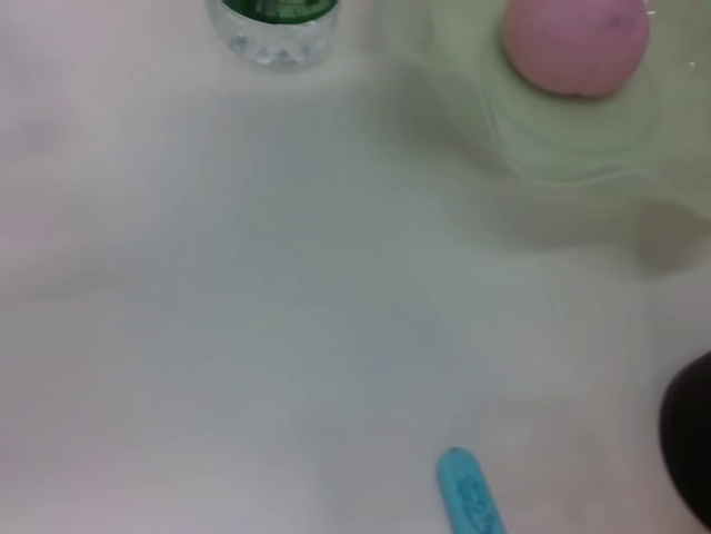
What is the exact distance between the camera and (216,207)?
26.7 cm

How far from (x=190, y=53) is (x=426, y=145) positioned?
4.42 inches

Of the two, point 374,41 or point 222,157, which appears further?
point 374,41

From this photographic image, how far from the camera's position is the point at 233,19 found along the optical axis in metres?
0.282

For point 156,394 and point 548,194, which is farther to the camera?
point 548,194

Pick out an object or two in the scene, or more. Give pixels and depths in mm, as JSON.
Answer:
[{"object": "bottle", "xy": [277, 22], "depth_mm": 276}, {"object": "fruit plate", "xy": [556, 145], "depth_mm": 308}]

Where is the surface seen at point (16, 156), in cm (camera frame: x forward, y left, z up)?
(26.4, 13.5, 4.4)

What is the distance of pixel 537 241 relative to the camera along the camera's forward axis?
28.5 centimetres

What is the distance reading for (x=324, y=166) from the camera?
11.23 inches

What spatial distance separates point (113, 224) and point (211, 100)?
0.235 feet

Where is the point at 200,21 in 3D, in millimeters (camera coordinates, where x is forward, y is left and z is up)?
(311, 75, 113)

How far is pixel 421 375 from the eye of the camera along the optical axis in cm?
24.8

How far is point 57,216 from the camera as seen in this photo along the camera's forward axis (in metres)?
0.255

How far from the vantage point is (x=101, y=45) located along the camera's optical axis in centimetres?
29.5

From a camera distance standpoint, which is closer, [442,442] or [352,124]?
[442,442]

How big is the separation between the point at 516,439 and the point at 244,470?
0.315 ft

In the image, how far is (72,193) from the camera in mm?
260

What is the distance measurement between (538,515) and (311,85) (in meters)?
0.200
